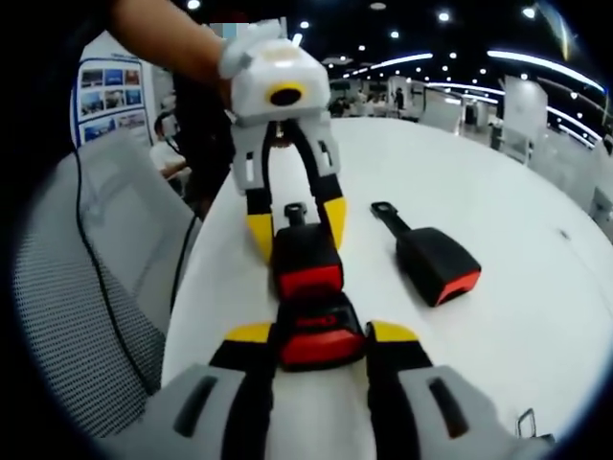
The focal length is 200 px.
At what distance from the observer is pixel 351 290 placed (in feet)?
0.506

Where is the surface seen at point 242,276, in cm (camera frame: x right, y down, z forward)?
(-6.4, 3.9, 17.6)

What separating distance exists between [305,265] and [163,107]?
239.0 centimetres

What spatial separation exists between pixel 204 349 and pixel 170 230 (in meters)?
0.163

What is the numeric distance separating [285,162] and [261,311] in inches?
14.90

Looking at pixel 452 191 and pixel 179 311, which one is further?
pixel 452 191

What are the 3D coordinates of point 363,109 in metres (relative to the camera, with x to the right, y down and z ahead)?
(1.335, -3.256, 4.442)

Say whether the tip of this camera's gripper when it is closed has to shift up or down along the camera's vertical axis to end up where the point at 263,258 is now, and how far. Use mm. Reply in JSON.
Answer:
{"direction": "up", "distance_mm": 38}

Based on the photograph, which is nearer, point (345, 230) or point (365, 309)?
point (365, 309)

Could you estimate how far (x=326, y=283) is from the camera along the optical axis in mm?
136

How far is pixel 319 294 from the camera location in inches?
5.02

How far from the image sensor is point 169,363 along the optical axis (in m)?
0.102

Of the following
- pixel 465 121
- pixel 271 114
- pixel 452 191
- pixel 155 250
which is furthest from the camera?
pixel 465 121

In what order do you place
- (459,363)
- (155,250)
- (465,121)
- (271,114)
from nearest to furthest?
(459,363) → (271,114) → (155,250) → (465,121)

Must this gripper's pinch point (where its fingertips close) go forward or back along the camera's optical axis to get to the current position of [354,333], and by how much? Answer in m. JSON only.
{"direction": "back", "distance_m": 0.025}

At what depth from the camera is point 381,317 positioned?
132mm

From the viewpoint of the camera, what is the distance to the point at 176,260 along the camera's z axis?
0.665 ft

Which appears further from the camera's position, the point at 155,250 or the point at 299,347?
the point at 155,250

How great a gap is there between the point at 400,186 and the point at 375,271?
0.644 feet

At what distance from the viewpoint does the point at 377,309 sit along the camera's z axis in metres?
0.138

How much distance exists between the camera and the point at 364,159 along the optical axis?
1.392ft

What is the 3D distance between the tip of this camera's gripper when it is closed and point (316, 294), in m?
0.023

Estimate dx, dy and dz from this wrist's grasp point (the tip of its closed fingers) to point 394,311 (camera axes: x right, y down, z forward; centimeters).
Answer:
(5.7, -0.4, 0.9)

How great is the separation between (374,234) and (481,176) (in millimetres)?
381

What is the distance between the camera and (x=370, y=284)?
6.21 inches

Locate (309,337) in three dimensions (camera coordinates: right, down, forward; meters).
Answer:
(-0.001, 0.055, 0.099)

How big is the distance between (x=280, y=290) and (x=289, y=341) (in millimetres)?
45
